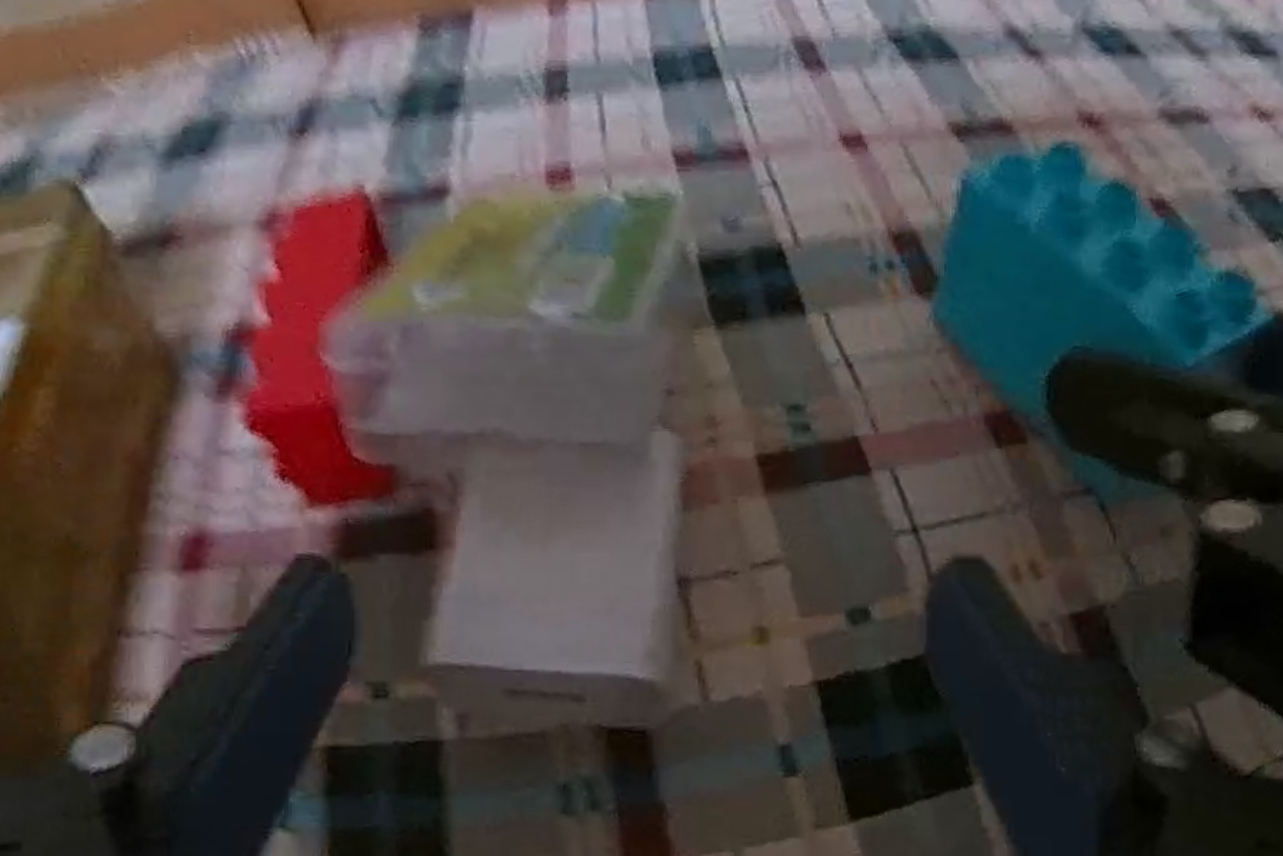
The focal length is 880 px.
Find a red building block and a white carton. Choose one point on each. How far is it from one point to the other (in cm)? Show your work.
Red building block: at (332, 242), depth ≈ 17.4 cm
White carton: at (555, 622), depth ≈ 12.4 cm
Gap across the image ≈ 8.1 cm
Depth gap = 17.4 - 12.4 = 5.0 cm
Distance = √(gap across the image² + depth gap²) = √(8.1² + 5.0²) = 9.5 cm
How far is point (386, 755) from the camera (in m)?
0.129
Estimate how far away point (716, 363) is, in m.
0.185
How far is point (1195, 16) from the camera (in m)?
0.310
